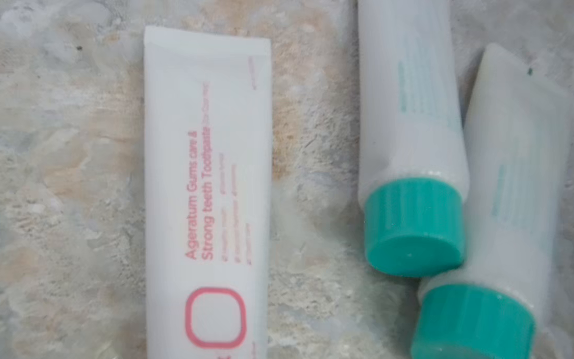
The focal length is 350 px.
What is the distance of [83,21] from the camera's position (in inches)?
5.21

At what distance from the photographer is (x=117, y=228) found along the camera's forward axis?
4.03 inches

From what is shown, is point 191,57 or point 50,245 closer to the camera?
point 50,245

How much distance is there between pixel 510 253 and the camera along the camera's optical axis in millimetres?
125

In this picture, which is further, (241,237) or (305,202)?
(305,202)

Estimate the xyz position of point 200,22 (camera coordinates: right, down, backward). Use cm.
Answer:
(-3.8, -6.1, -15.1)

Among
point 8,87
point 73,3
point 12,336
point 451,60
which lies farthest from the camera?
point 451,60

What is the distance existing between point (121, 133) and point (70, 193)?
27mm

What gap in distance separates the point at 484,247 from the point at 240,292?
3.25 inches

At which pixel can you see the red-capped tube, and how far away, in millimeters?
[206, 240], 84 millimeters

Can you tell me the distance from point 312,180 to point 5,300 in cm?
10.7

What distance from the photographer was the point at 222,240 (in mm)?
85

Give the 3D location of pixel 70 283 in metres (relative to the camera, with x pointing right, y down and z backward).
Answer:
(-0.064, 0.029, -0.090)

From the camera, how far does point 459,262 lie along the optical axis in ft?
0.394

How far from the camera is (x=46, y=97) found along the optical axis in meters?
0.113

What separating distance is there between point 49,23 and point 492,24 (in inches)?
8.08

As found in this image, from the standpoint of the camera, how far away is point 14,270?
0.086 m

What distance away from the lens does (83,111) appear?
116 millimetres
